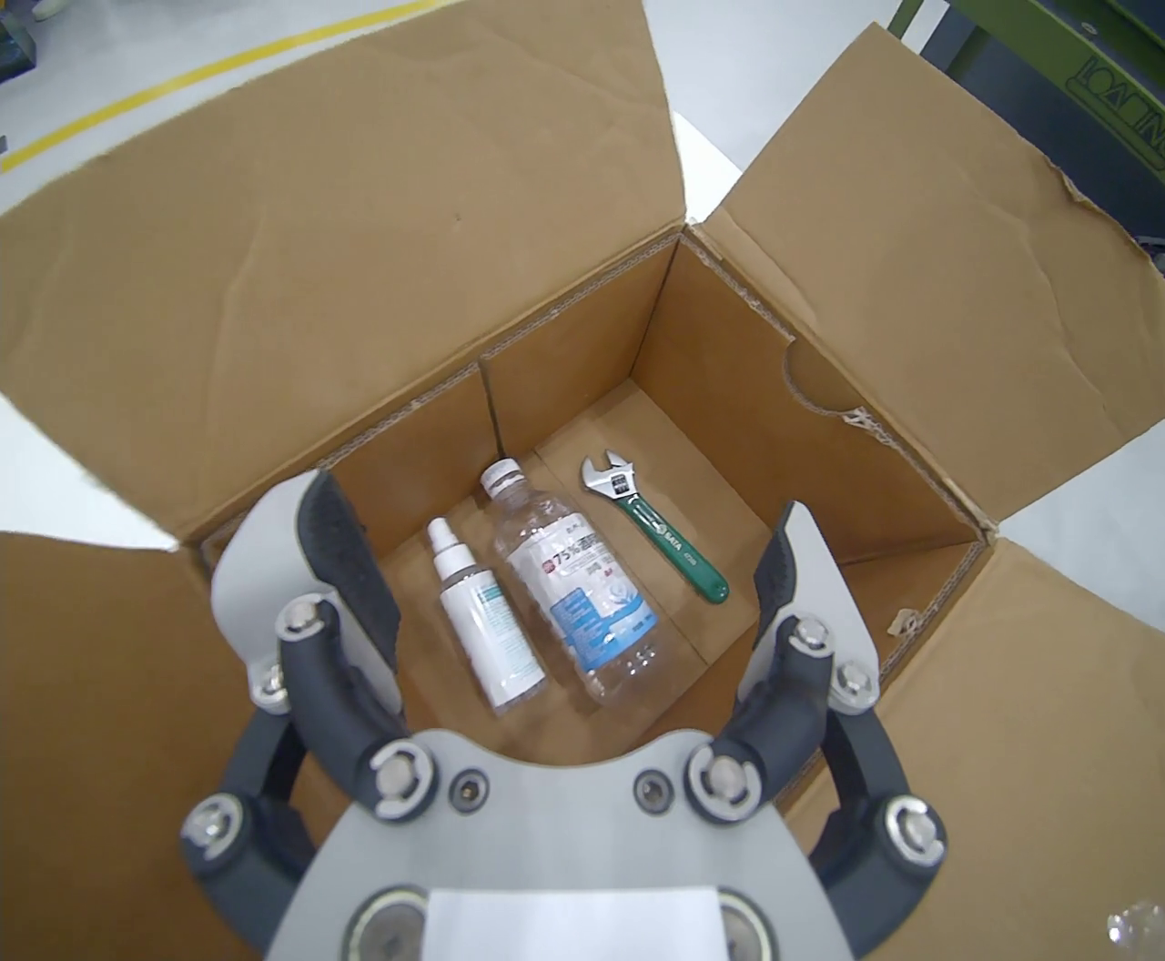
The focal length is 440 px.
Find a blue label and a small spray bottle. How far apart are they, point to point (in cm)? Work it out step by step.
Blue label: pixel (596, 639), depth ≈ 26.2 cm
Small spray bottle: pixel (507, 669), depth ≈ 27.2 cm
Offset in the image plane ≈ 6.0 cm
Depth offset = 27.2 - 26.2 = 1.0 cm
Straight-line distance = sqrt(offset in the image plane^2 + depth offset^2) = sqrt(6.0^2 + 1.0^2) = 6.1 cm
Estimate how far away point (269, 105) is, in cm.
15.7
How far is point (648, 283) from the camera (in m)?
0.28
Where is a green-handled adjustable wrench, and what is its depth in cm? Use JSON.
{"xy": [616, 481], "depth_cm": 34.8}
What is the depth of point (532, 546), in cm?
28.6
